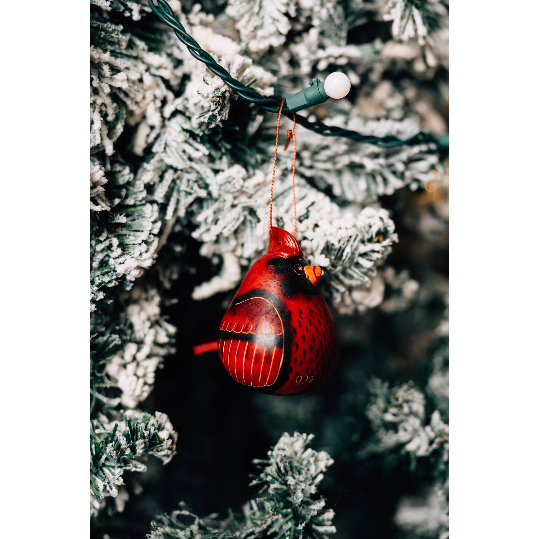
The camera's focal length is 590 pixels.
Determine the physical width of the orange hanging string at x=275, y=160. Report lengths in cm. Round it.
around 1 centimeter
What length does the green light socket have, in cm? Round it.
around 2 centimeters
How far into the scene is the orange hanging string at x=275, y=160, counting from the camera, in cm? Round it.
around 26 centimeters
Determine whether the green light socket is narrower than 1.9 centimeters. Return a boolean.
true
